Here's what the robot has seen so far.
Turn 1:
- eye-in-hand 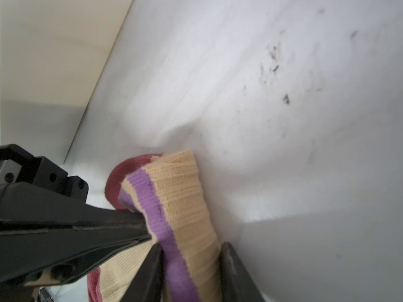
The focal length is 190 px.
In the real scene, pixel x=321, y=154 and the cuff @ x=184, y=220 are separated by 62 millimetres, point to point.
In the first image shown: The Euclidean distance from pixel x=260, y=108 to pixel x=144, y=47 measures 93 millimetres.
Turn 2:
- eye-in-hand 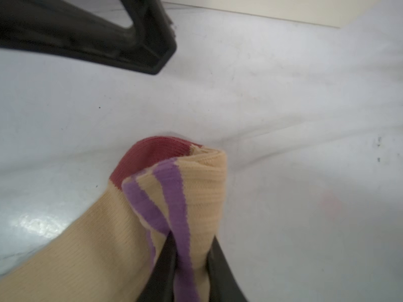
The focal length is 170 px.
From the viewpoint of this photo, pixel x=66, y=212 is 102 millimetres away.
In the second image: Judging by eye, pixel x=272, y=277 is 136 millimetres from the camera.
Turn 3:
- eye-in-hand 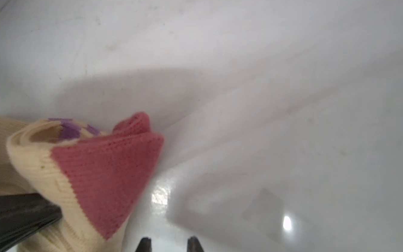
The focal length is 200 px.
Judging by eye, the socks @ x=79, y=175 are 66 millimetres from the camera.
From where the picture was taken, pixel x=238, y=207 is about 102 millimetres away.
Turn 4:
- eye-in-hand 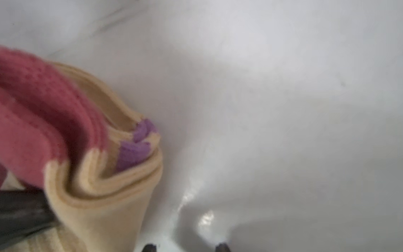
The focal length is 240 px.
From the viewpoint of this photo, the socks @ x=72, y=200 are 61 millimetres away.
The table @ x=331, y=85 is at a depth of 82 millimetres.
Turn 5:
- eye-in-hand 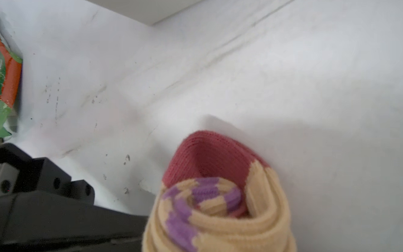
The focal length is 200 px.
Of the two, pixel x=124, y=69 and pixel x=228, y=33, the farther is pixel x=124, y=69.
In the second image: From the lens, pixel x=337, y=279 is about 150 millimetres away.
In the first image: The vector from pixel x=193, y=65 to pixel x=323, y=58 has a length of 59 millimetres.
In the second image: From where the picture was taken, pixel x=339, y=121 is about 163 millimetres away.
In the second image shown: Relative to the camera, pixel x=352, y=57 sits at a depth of 174 millimetres.
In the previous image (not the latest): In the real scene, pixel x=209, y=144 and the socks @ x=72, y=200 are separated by 54 millimetres, point to point.
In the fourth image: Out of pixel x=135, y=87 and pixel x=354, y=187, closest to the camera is pixel x=354, y=187.
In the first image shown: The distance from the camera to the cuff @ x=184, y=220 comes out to 88 millimetres.
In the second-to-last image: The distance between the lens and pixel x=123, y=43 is 105 millimetres.
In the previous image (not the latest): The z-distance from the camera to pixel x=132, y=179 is 74 millimetres.
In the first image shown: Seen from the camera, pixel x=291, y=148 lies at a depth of 77 millimetres.
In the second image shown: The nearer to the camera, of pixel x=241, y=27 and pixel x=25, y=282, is pixel x=25, y=282.
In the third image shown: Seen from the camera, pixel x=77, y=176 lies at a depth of 66 millimetres.
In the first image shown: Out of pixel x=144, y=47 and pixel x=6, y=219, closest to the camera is pixel x=6, y=219.
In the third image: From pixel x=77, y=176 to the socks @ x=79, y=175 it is 1 millimetre.
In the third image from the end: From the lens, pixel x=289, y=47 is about 89 millimetres away.
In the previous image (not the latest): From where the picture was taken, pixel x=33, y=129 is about 60 millimetres away.
